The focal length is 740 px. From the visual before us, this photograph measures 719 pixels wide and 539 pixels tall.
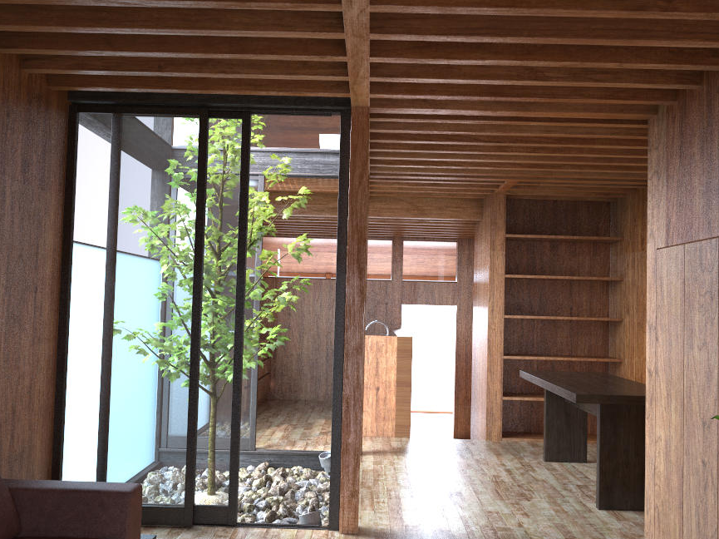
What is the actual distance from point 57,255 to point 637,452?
3588 mm

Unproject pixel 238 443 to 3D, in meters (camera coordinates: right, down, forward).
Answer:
(-0.66, 0.95, 4.01)

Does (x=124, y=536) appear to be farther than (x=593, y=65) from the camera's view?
No

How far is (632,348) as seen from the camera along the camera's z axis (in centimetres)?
660

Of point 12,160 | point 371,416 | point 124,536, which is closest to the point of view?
point 124,536

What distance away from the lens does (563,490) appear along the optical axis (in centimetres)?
499

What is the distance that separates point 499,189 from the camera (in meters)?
6.63

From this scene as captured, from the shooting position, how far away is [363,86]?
3633 millimetres

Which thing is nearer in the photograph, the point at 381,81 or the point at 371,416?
the point at 381,81

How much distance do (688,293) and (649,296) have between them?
495 mm

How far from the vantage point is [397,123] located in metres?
4.53

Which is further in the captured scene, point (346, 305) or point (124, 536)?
point (346, 305)

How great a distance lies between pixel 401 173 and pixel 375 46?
2.79 m

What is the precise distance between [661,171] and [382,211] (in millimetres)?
3715

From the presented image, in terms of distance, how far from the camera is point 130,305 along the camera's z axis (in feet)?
13.2

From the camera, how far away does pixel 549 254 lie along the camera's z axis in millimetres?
7275

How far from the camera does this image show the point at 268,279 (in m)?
9.43

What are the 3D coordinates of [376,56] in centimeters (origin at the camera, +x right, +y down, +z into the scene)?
(7, -93, 322)

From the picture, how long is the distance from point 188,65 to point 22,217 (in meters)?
1.09

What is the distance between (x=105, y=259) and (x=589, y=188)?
171 inches

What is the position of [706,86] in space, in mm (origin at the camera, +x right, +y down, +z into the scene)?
(1609, -851, 3414)

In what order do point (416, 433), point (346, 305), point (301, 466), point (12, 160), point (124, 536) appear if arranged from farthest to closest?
point (416, 433) > point (301, 466) > point (346, 305) > point (12, 160) > point (124, 536)

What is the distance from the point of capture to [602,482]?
4525 mm
